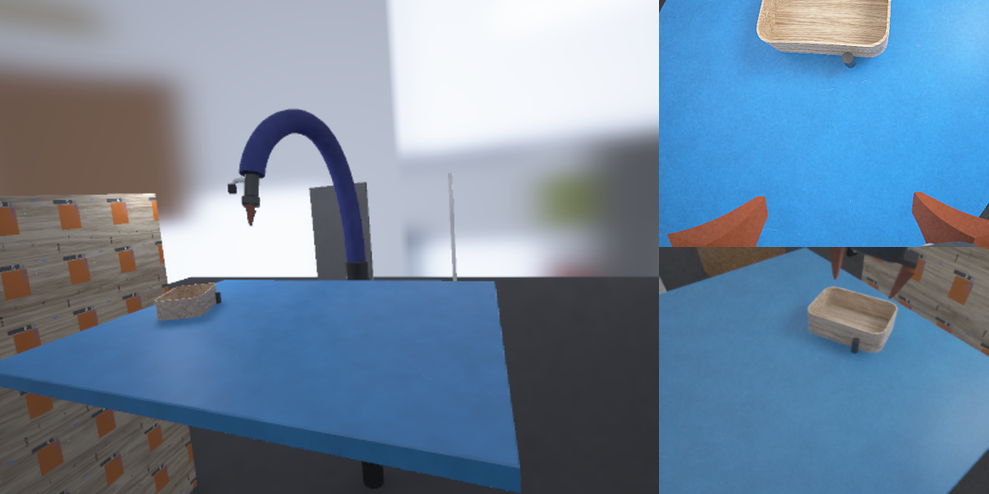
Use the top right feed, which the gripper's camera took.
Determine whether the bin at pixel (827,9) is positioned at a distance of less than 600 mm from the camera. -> Yep.
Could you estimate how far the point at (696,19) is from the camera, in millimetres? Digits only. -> 368
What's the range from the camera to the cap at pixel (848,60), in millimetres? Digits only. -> 273
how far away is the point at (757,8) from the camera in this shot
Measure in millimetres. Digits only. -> 335
